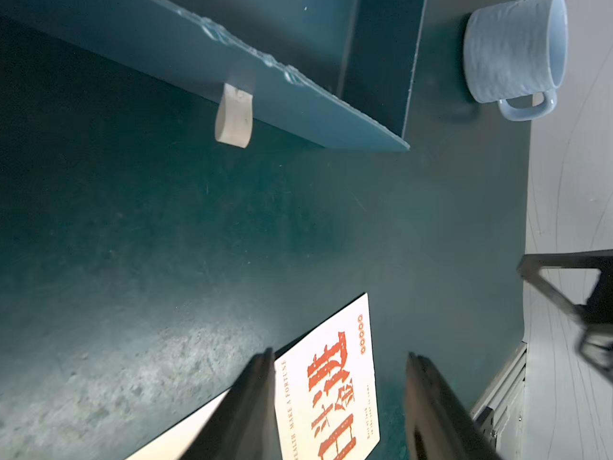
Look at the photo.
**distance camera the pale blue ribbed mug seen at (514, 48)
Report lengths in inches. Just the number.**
12.8

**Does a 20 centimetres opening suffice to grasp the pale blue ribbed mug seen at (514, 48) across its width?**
yes

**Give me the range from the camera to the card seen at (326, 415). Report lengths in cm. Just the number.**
24.5

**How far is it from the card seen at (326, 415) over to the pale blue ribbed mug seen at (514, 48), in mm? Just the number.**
360

